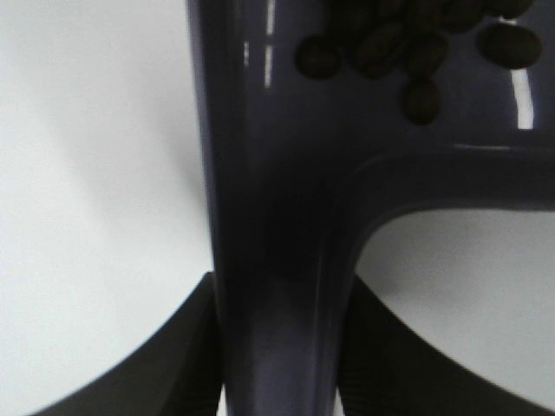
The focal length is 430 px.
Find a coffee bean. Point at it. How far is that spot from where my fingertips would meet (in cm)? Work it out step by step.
Where the fingertips would meet: pixel (275, 301), depth ≈ 12.1 cm
Coffee bean: pixel (318, 58), depth ≈ 10.5 cm
Forward = object depth − fingertip depth = 10.5 − 12.1 = -1.6 cm
Right of the fingertips ≈ 1.1 cm
Down from the fingertips ≈ -6.4 cm
Distance = √(forward² + right² + down²) = √((-1.6)² + 1.1² + (-6.4)²) = 6.7 cm
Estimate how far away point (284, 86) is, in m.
0.11
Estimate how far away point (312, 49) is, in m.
0.10
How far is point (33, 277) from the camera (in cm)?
16.9
